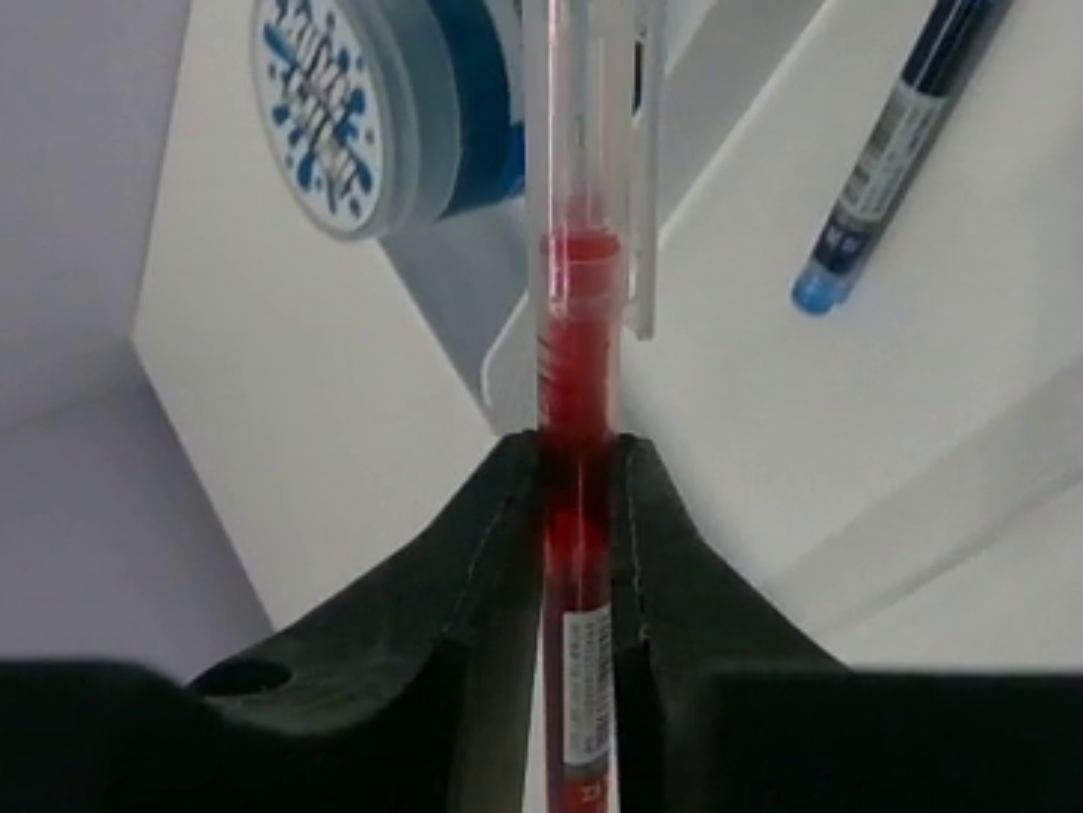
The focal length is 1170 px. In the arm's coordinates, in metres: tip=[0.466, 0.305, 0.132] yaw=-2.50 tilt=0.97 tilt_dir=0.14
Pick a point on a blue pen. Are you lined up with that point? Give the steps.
Blue pen: at (968, 19)
Where the gripper would land, going straight down: (1058, 267)
Offset right in the image: about -0.020 m
Offset up in the image: about 0.041 m
Image right, in the arm's axes = (cos(yaw), sin(yaw)) = (cos(-2.50), sin(-2.50)) = (-0.801, -0.598)
Image up, in the arm's axes = (-sin(yaw), cos(yaw)) = (0.598, -0.801)
Move = offset right * image right + offset up * image up = -0.020 * (-0.801, -0.598) + 0.041 * (0.598, -0.801) = (0.041, -0.021) m
Target = tip + move = (0.466, 0.305) + (0.041, -0.021) = (0.507, 0.284) m
Distance to move = sqrt(0.041^2 + (-0.021)^2) = 0.046 m
Lined up (within 0.02 m)? 0.046 >= 0.02, so no
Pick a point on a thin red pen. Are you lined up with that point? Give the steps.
Thin red pen: at (583, 360)
Where the gripper would land, going straight down: (1058, 267)
Offset right in the image: about 0.007 m (measured in the arm's xy plane; from this camera angle, the point appears left of the landing spot)
Offset up in the image: about 0.020 m (measured in the arm's xy plane; from this camera angle, the point appears below the landing spot)
Image right, in the arm's axes = (cos(yaw), sin(yaw)) = (cos(-2.50), sin(-2.50)) = (-0.801, -0.598)
Image up, in the arm's axes = (-sin(yaw), cos(yaw)) = (0.598, -0.801)
Move = offset right * image right + offset up * image up = 0.007 * (-0.801, -0.598) + 0.020 * (0.598, -0.801) = (0.006, -0.020) m
Target = tip + move = (0.466, 0.305) + (0.006, -0.020) = (0.472, 0.285) m
Distance to move = sqrt(0.006^2 + (-0.020)^2) = 0.021 m
Lined up (within 0.02 m)? 0.021 >= 0.02, so no
